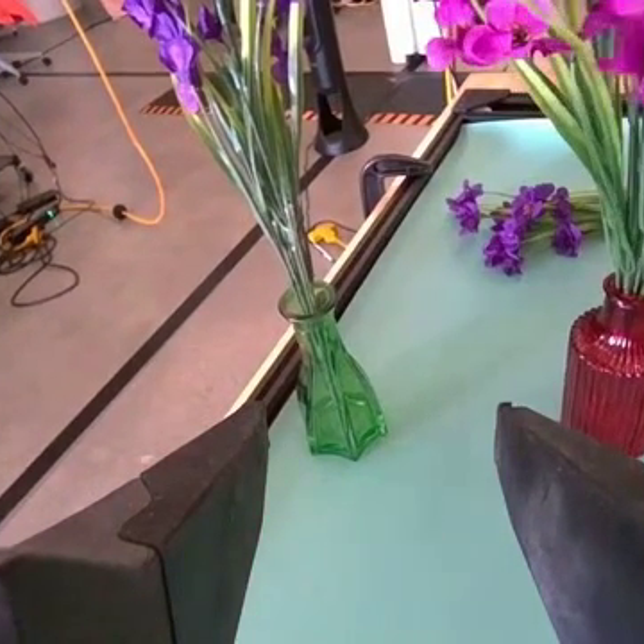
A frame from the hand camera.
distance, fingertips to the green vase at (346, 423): 11.4 inches
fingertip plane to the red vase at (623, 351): 8.1 inches
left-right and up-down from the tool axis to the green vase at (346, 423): left 0.1 inches; down 5.5 inches
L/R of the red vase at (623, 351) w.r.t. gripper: right
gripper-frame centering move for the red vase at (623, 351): right 6.1 inches; down 2.7 inches
